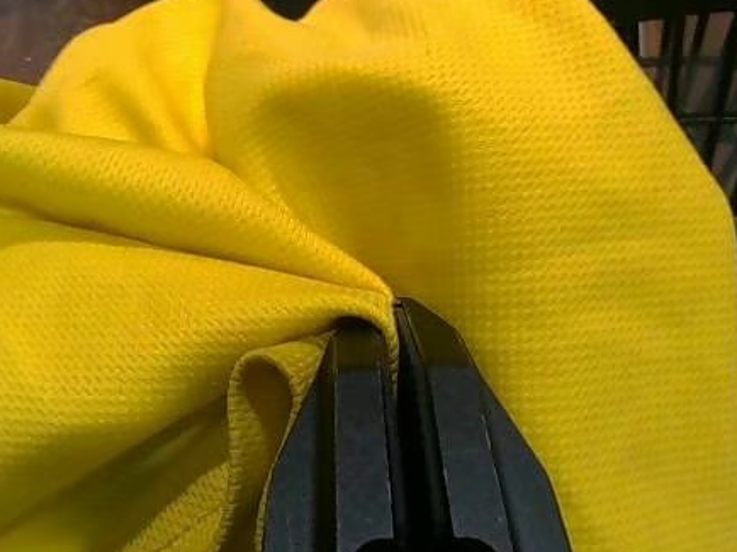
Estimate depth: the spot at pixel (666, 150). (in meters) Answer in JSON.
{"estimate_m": 0.105}
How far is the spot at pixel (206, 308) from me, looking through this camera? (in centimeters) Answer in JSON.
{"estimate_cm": 9.6}
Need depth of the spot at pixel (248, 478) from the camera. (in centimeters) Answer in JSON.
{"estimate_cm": 9.8}
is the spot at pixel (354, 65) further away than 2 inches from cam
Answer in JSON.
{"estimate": true}
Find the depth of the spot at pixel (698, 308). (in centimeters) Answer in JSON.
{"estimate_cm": 10.8}
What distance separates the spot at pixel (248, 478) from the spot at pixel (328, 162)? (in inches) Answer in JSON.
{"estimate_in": 1.9}
